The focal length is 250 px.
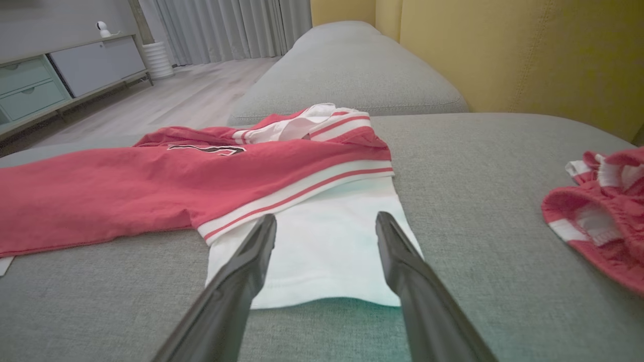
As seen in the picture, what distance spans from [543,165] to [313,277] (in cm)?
24.2

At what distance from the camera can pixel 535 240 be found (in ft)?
0.530

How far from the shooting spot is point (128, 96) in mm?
2245

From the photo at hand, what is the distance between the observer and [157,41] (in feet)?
9.113

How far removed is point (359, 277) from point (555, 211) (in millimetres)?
149

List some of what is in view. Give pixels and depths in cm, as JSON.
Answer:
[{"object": "white sleeve", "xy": [322, 246], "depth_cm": 16.4}]

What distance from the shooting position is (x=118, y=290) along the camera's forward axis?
0.517 feet

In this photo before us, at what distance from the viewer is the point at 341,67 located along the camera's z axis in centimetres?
65.8

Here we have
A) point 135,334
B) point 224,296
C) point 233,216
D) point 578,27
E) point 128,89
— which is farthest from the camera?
point 128,89

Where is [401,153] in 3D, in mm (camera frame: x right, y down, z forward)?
(81, -50, 257)

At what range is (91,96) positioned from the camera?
192.0cm

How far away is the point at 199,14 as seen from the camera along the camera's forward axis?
2942 mm

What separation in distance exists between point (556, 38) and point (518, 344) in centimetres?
51.7

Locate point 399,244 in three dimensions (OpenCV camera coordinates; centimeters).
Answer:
(2.7, 1.5, 8.7)

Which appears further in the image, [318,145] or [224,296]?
[318,145]

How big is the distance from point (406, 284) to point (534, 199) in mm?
183

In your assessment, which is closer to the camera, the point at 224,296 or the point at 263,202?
the point at 224,296

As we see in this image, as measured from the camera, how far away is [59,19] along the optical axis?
1.854 metres
